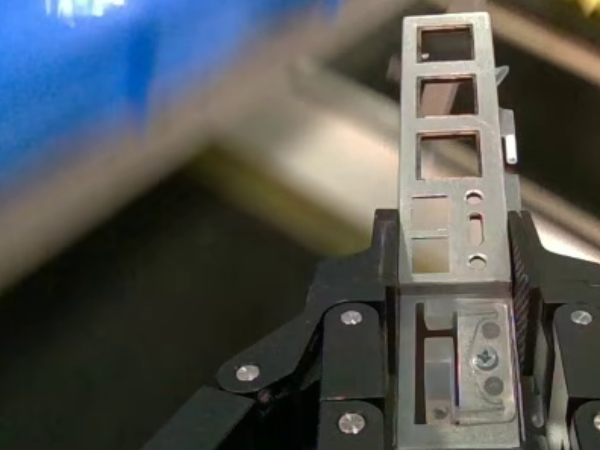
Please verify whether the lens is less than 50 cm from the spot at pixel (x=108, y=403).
yes
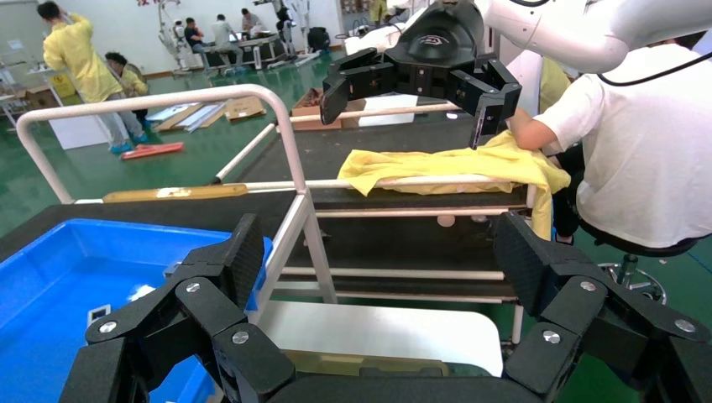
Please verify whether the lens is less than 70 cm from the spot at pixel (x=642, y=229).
no
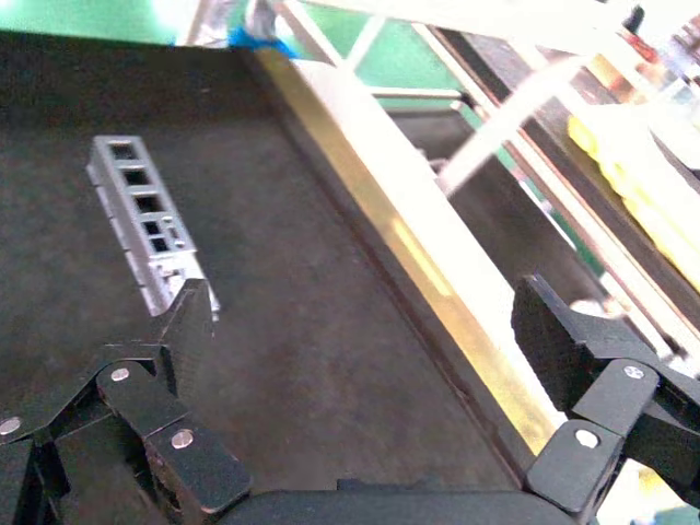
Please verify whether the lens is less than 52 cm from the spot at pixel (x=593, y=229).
no
